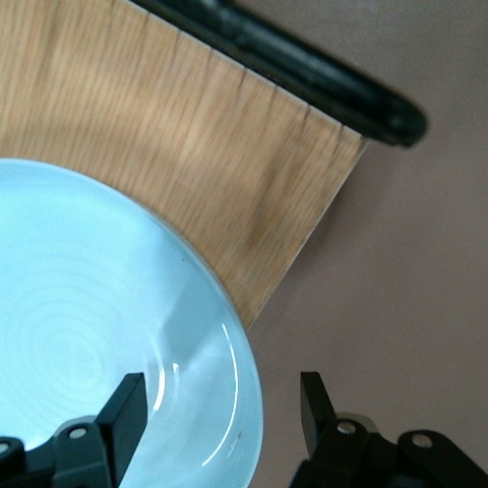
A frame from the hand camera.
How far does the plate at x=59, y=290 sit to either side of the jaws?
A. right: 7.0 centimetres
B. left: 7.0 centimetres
B
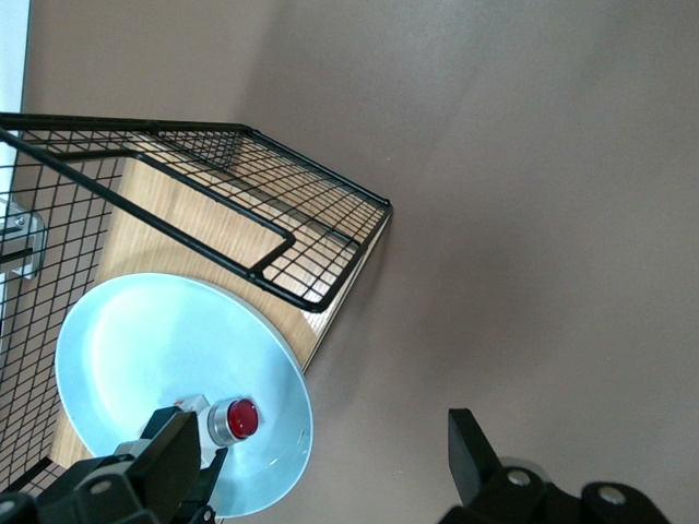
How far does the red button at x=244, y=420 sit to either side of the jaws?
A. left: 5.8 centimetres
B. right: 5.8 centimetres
A
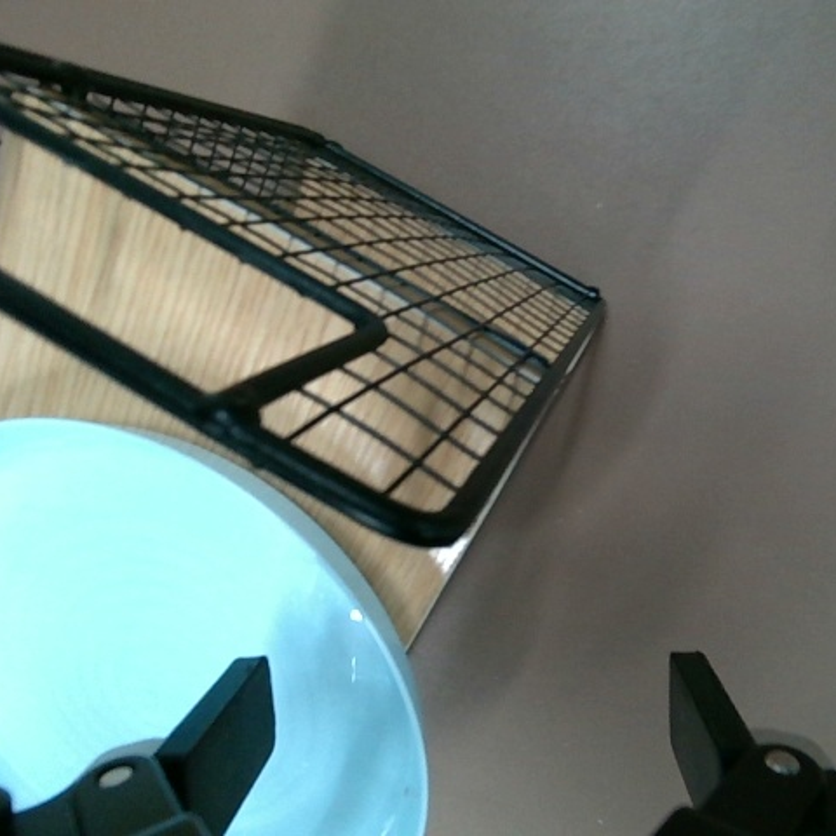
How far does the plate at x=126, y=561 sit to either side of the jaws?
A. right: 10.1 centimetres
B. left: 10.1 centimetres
B
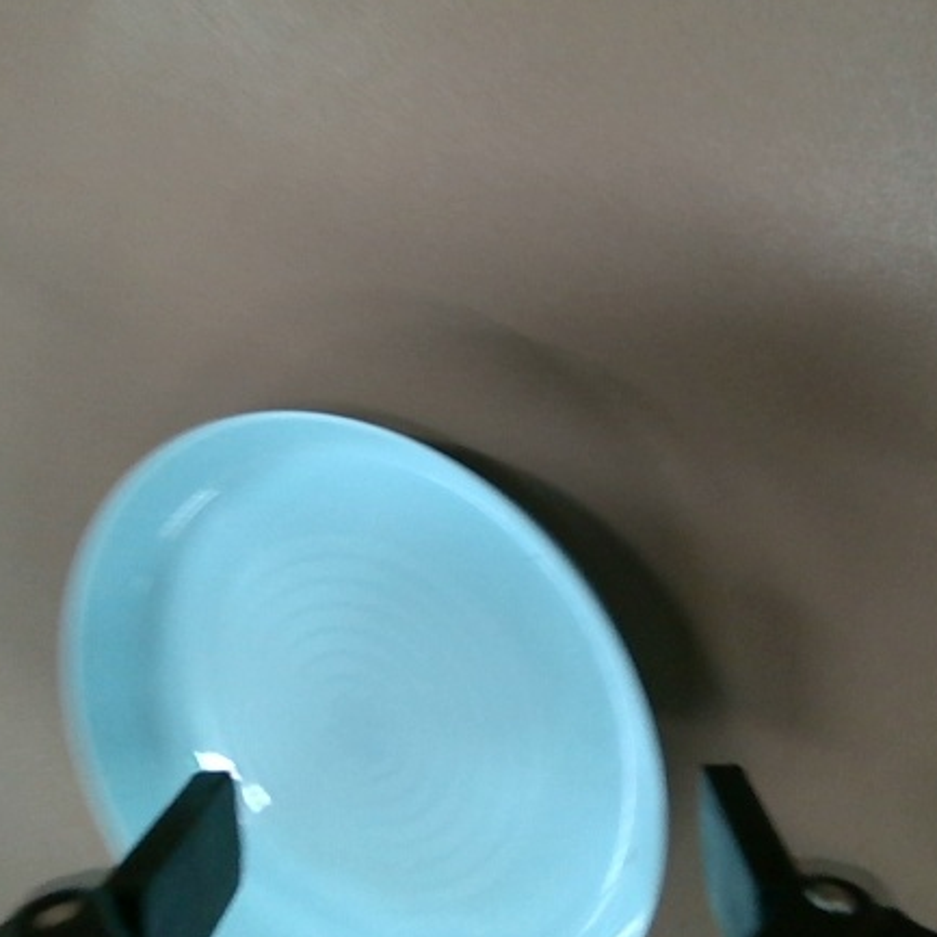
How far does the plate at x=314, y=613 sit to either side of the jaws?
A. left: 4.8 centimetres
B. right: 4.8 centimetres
A
